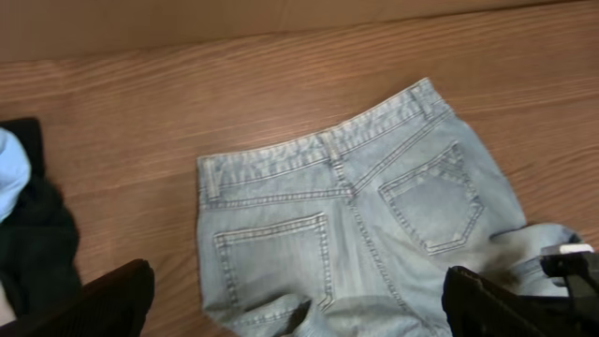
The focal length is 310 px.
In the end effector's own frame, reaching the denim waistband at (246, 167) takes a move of 0.068 m left, 0.093 m down and 0.272 m forward.
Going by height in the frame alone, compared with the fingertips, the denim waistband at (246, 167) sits higher.
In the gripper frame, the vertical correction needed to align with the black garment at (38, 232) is 0.121 m down.
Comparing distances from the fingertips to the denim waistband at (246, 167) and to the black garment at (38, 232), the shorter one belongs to the denim waistband.
